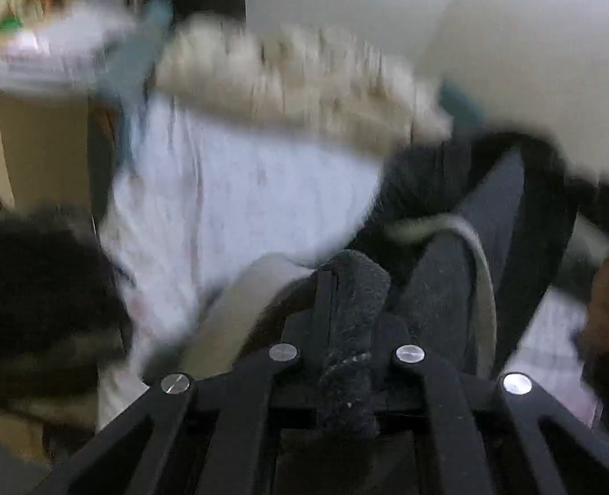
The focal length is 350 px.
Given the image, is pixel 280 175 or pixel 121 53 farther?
pixel 280 175

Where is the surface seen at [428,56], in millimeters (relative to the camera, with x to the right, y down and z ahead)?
(734, -1134, 1766)

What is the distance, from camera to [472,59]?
4.859 feet

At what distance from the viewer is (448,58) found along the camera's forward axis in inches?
64.20

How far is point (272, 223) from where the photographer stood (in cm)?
75.5

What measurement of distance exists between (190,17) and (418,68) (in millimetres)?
1402

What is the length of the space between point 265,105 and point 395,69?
2.178 feet

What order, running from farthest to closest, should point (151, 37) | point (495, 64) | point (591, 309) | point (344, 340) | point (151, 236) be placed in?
point (495, 64), point (151, 37), point (151, 236), point (591, 309), point (344, 340)

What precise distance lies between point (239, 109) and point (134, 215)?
49.7 cm

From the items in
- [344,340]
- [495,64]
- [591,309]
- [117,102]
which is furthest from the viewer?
[495,64]

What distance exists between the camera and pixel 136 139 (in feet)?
2.384

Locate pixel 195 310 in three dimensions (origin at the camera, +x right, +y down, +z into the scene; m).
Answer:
(-0.177, 0.105, 0.544)

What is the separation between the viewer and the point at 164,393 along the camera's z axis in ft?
0.257

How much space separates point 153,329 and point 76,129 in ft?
1.767

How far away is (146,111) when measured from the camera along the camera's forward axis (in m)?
0.822

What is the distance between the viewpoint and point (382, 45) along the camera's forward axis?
169.5cm

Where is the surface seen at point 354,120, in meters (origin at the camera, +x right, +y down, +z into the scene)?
(0.160, -0.411, 1.071)

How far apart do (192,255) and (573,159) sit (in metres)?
1.375

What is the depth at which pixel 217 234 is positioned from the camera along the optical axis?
67.3cm

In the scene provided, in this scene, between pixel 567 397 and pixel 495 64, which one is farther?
pixel 495 64

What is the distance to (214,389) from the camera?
84 millimetres

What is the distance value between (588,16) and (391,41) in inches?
44.16

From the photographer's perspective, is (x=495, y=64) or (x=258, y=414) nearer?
(x=258, y=414)
